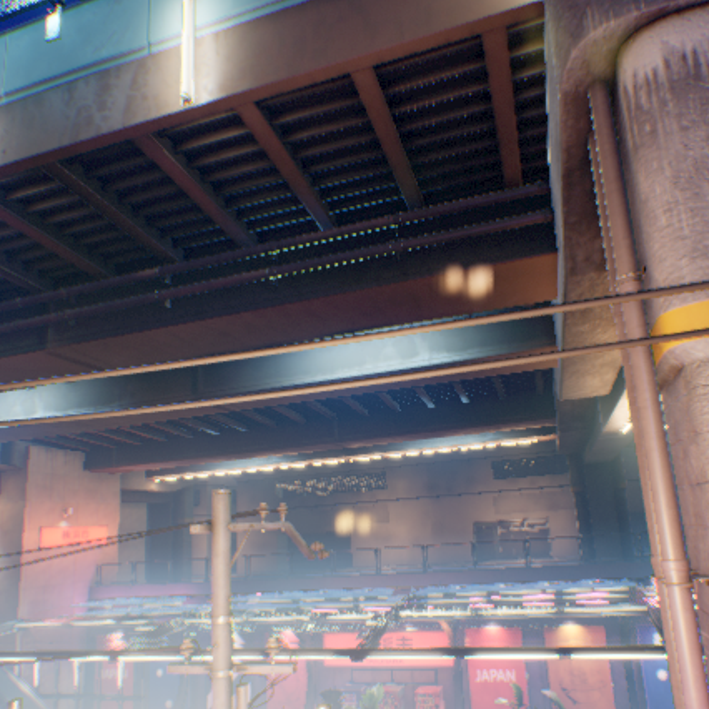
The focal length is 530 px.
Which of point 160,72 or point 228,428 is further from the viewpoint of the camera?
point 228,428

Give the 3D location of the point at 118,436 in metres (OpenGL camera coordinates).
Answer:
(-12.88, -4.76, -30.43)

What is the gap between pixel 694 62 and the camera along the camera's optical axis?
498 cm

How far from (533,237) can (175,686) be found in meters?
29.7

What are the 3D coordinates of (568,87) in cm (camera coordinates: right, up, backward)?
(229, 278, -583)

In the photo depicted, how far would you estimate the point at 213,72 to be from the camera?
8.25 meters

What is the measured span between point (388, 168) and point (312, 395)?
966 centimetres

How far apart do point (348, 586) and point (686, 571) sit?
24.1 metres

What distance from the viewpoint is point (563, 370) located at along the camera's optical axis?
1320 centimetres

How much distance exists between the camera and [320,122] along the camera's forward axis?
892 centimetres

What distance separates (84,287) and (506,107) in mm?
9435

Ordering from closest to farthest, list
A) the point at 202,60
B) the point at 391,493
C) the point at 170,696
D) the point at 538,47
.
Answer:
1. the point at 538,47
2. the point at 202,60
3. the point at 170,696
4. the point at 391,493

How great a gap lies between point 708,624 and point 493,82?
7129 mm

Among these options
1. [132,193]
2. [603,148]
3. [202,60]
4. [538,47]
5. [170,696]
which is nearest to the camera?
[603,148]

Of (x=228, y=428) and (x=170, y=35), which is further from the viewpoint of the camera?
(x=228, y=428)

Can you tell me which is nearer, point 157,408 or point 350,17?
point 157,408

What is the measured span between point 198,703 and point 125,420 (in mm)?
17345

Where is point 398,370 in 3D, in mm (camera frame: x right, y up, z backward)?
(1342, -539, -15554)

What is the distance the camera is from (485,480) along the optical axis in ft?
147

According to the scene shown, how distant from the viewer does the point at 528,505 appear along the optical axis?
43.0 meters

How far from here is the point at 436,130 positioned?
9007 mm

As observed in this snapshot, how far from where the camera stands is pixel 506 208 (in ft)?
32.2

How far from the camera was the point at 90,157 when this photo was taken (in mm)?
9526
